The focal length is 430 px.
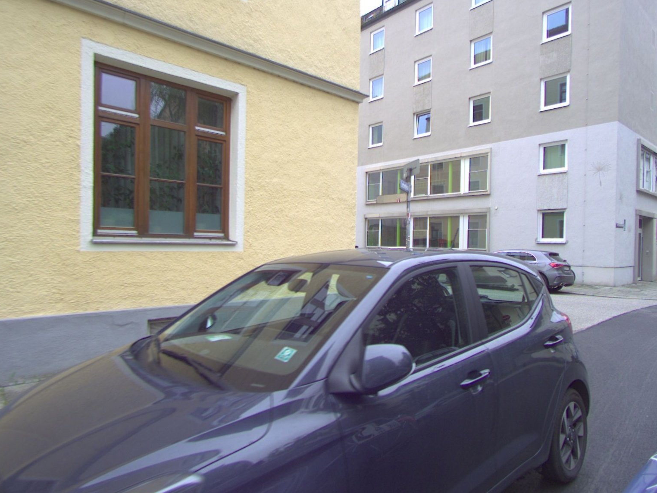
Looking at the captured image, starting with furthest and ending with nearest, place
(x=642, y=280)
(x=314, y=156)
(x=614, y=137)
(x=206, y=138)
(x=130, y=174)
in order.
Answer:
(x=642, y=280), (x=614, y=137), (x=314, y=156), (x=206, y=138), (x=130, y=174)

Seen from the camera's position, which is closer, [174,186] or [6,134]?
[6,134]

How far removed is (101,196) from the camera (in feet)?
16.3

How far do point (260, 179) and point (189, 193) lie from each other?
1025mm

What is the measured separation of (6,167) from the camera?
162 inches

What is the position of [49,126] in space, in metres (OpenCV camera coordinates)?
(-2.88, -1.19, 4.36)

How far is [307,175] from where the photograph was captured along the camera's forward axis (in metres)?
6.65

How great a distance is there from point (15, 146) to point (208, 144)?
2248 mm

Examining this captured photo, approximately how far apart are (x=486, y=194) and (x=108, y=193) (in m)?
18.5

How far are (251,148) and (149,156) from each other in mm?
1348

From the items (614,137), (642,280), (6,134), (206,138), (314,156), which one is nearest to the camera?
(6,134)

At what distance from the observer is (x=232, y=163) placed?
5948 mm

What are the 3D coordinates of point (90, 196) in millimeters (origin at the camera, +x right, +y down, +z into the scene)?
(-2604, -522, 4625)

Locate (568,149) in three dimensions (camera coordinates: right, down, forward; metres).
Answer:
(9.90, -3.86, 17.86)

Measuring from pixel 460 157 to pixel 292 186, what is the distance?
17086 mm

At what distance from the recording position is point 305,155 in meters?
6.59

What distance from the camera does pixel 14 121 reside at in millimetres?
4167

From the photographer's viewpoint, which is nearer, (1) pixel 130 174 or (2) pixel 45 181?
(2) pixel 45 181

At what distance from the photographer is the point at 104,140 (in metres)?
4.86

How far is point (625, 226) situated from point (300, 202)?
52.3 ft

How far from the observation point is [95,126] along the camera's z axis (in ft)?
15.2

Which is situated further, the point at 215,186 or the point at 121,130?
the point at 215,186

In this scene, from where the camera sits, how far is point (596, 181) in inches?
671
